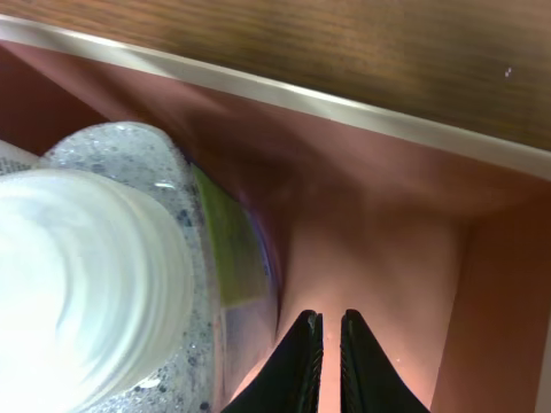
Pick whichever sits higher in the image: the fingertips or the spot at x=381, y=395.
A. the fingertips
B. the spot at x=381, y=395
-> A. the fingertips
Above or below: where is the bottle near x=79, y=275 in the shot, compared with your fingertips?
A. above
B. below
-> A. above
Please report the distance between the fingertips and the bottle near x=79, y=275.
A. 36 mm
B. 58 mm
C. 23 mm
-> B. 58 mm
